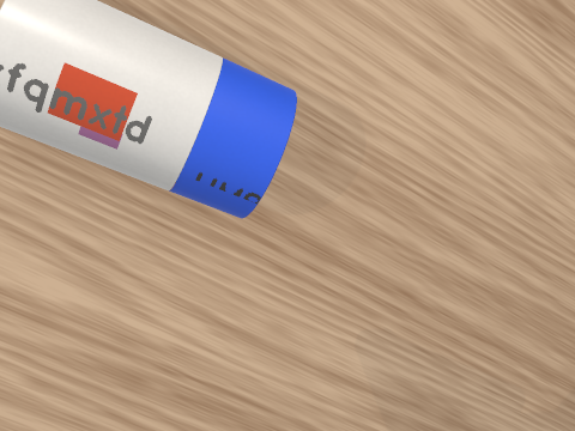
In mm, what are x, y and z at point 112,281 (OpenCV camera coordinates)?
(-46, 17, 163)

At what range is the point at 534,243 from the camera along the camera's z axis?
18.8 cm

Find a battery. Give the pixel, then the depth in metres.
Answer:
(134,101), 0.123 metres

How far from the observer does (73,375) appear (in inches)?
6.52

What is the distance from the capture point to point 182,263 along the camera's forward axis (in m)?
0.166

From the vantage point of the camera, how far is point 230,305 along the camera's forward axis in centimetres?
17.1

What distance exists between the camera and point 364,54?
0.165 m

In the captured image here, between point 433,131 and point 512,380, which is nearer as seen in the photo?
point 433,131

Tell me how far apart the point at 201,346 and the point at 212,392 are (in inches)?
0.56

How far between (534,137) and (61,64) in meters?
0.131

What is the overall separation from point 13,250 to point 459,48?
129mm

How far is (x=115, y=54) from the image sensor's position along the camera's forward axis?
122 mm

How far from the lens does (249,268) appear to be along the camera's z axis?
0.170 metres

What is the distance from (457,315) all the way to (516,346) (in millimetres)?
25

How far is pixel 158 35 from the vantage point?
13.0 cm

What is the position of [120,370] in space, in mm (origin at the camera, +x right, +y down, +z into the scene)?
(-45, 42, 168)
